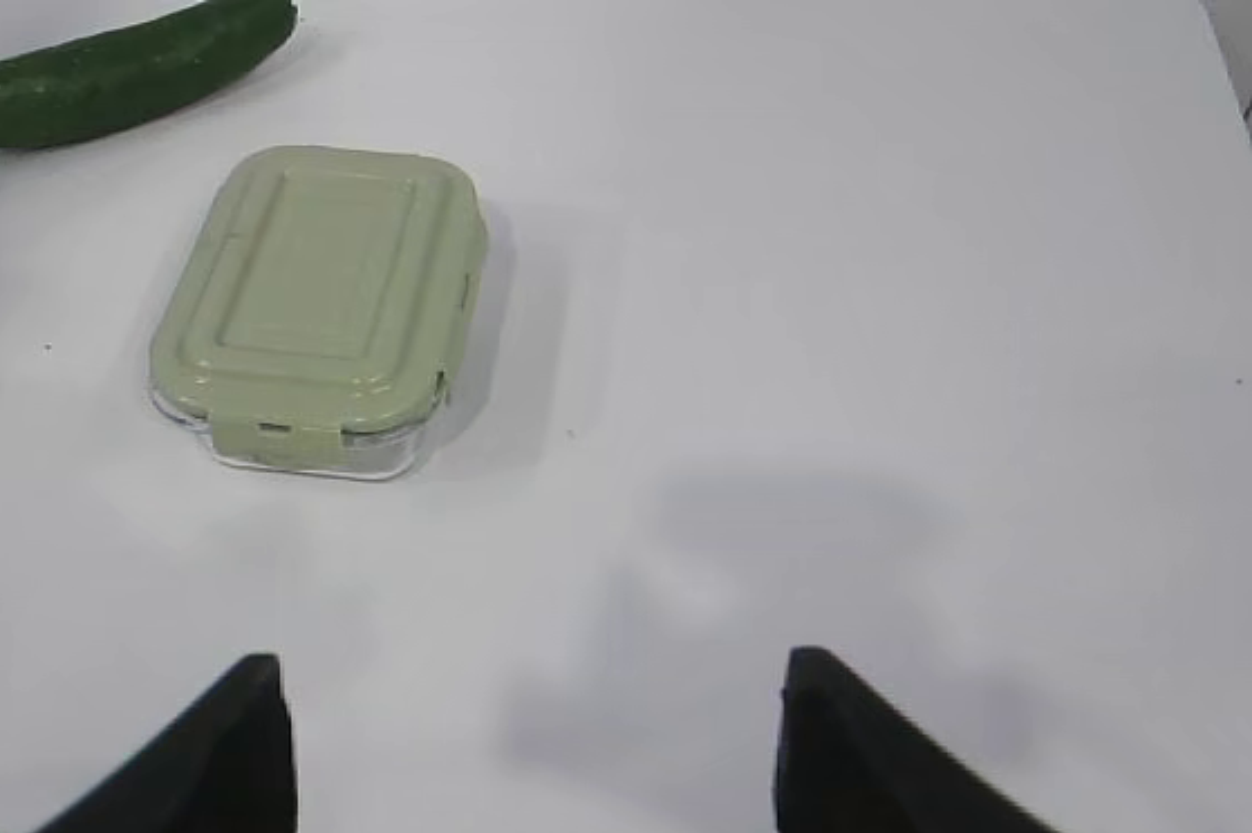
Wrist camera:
So in this shot, is the pale-lidded lunch box at 307,345 right or left of the cucumber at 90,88? Format: JSON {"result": "right"}
Is the pale-lidded lunch box at 307,345 too wide to fit between gripper fingers opened all the way to 300 mm? Format: JSON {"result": false}
Tell me whether the pale-lidded lunch box at 307,345 needs to go down or up in the image to reach the cucumber. Format: JSON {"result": "up"}
